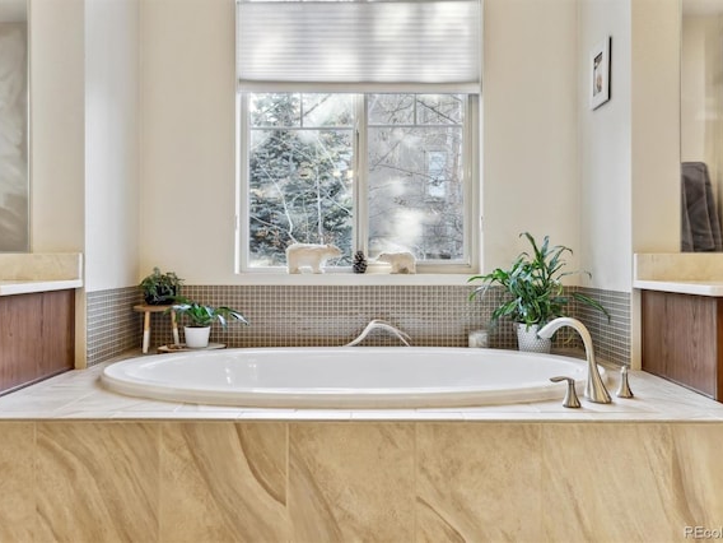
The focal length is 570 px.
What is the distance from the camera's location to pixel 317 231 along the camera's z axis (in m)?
2.81

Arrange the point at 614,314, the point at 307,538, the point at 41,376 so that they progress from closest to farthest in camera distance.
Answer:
1. the point at 307,538
2. the point at 41,376
3. the point at 614,314

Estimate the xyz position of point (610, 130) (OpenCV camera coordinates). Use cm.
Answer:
(101, -57, 233)

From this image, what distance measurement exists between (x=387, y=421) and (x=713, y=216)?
1576 mm

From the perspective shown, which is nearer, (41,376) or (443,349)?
(41,376)

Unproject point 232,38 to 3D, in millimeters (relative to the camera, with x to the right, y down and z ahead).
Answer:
(-605, -1088, 2675)

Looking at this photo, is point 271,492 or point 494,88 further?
point 494,88

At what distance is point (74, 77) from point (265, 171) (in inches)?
36.8

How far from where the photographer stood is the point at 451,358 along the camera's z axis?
2.38 m

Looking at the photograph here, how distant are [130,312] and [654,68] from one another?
93.5 inches

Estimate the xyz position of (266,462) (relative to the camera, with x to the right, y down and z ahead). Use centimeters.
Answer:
(-23, 47, 141)

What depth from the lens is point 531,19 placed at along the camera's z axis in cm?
266

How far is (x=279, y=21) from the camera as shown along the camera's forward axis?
2.69m

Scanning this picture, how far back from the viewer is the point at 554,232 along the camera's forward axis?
2.68 meters

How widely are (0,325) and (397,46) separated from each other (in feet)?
6.58

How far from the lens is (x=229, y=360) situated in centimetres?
232

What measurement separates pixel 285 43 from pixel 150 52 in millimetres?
628

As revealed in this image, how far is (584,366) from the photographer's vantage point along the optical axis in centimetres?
199

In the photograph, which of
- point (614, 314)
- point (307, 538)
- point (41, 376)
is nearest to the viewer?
point (307, 538)

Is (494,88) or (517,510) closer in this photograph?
(517,510)

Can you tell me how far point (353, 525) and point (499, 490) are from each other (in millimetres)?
370

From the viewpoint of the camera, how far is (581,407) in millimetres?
1534

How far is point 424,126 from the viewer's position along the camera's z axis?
2.80 meters
